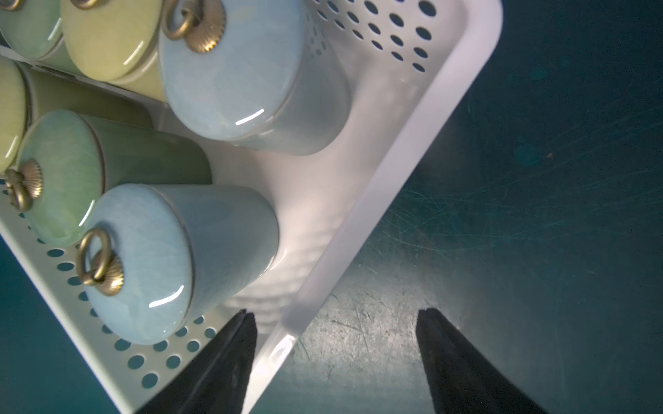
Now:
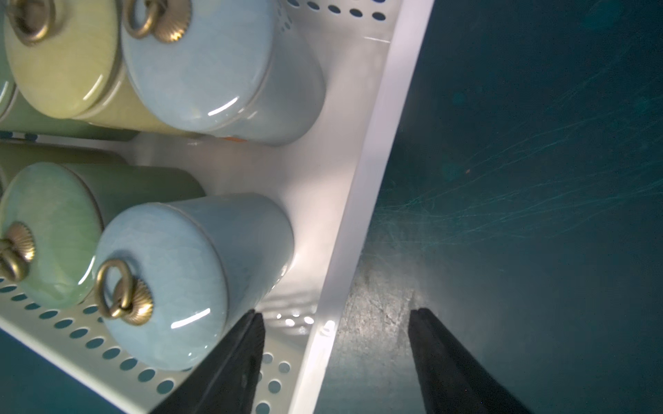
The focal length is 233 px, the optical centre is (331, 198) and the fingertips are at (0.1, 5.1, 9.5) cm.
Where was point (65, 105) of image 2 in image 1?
[102, 67]
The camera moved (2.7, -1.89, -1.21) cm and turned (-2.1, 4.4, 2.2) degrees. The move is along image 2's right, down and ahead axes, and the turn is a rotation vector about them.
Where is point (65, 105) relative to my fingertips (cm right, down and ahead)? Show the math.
In image 1: (102, 67)
Lens distortion: small
Without the rotation = (102, 67) rotated by (2.1, -4.4, -2.2) degrees = (52, 54)
Shift in y = 54 - 105 = -51 px
Pixels from centre = 54 - 198 = -144 px
Depth = (focal length × move down - pixels from centre × move ahead) / shift = (233 × (-1.89) - (-144) × (-1.21)) / (-51) = (-440.37 - 174.24) / (-51) = -614.61 / (-51) = 12.1 cm
Right of the camera ≈ -13.9 cm
Down from the camera ≈ -4.5 cm
From the fingertips = (right, down, depth) - fingertips = (-13.9, -4.5, 12.1) - (0.1, 5.1, 9.5) = (-14.0, -9.6, 2.6) cm
Would closing now pinch that exact spot? no
